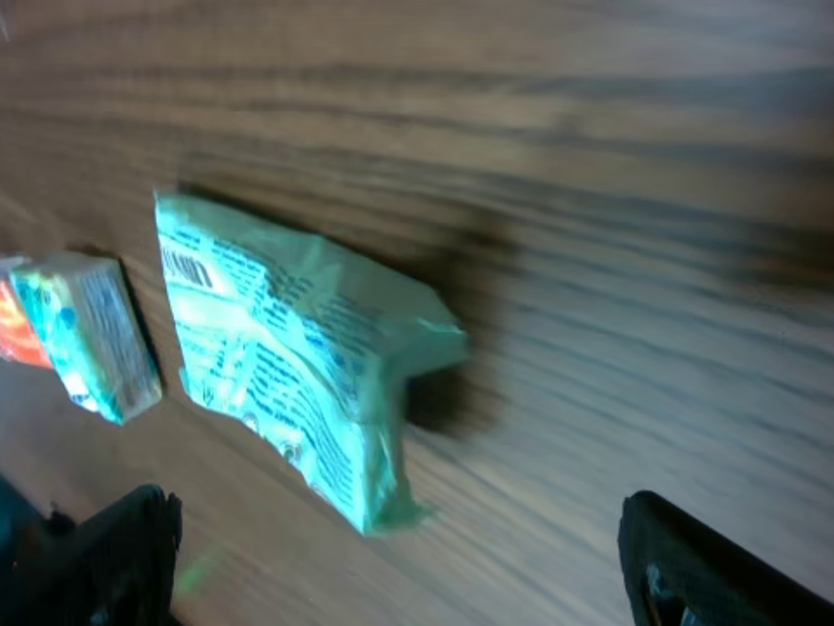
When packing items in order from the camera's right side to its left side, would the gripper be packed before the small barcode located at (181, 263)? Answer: yes
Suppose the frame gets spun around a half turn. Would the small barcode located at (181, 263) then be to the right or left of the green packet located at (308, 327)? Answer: right
